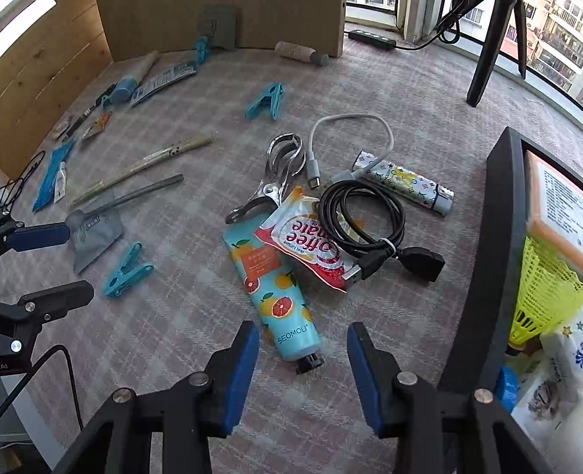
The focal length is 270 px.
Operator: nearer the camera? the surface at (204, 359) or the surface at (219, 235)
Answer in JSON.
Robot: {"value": "surface at (204, 359)"}
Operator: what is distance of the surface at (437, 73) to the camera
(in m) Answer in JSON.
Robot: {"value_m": 0.248}
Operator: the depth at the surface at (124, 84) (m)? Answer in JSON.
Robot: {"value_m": 0.292}
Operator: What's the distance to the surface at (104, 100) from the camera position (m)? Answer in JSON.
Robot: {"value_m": 0.316}
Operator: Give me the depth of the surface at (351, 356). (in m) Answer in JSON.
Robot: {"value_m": 0.103}
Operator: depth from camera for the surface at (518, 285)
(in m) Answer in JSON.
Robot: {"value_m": 0.105}
